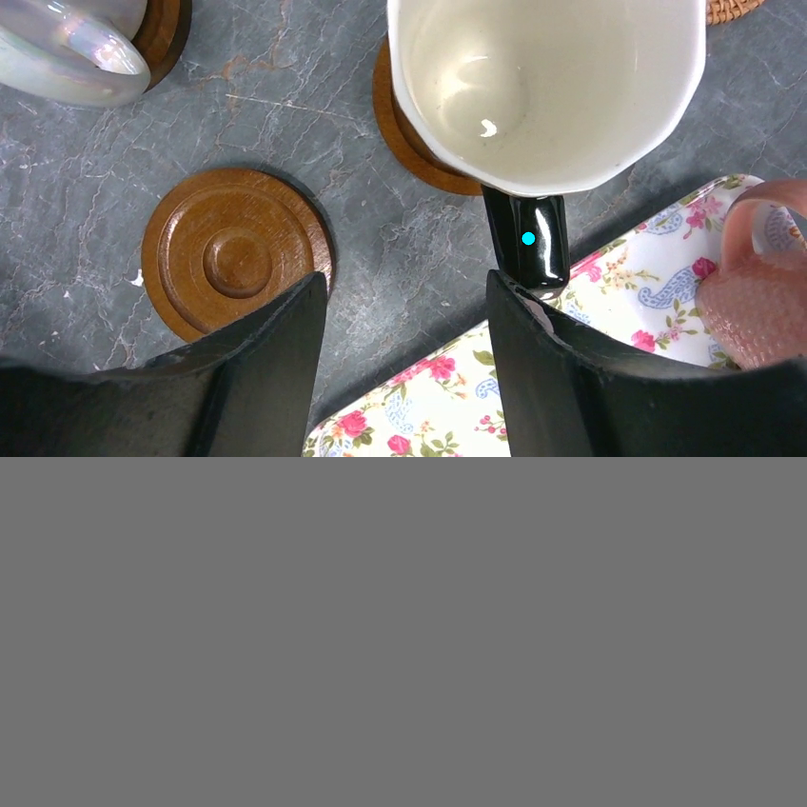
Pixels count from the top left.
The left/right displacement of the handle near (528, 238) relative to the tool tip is 1.5 inches to the right.
